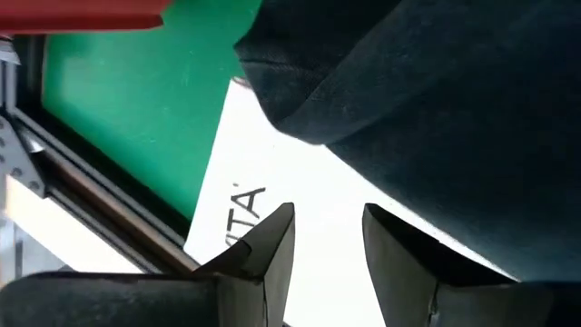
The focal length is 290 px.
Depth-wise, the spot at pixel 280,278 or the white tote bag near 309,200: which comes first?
the spot at pixel 280,278
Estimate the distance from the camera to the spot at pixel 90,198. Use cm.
approximately 26.5 cm
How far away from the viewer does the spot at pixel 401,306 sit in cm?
approximately 7.0 cm
